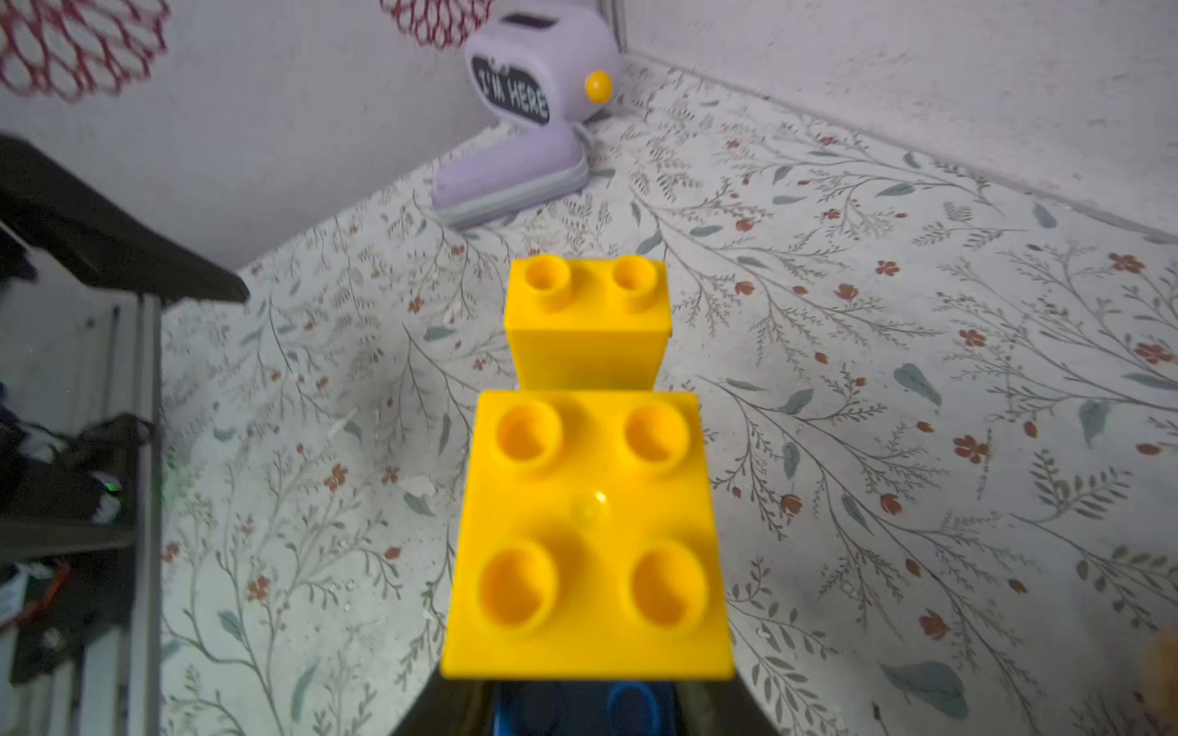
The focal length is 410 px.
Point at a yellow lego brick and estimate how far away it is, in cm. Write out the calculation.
Position in the image: (586, 315)
Opposite edges: (504, 322), (671, 322)
Size in pixels = 671 - 504 = 167 px
Real size ≈ 3.1 cm
Distance = focal length × real size / size in pixels = 410 × 3.1 / 167 = 7.6 cm
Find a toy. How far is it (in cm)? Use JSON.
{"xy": [542, 57], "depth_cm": 45.6}
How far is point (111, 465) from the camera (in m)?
0.34
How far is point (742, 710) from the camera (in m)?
0.05
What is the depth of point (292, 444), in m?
0.34
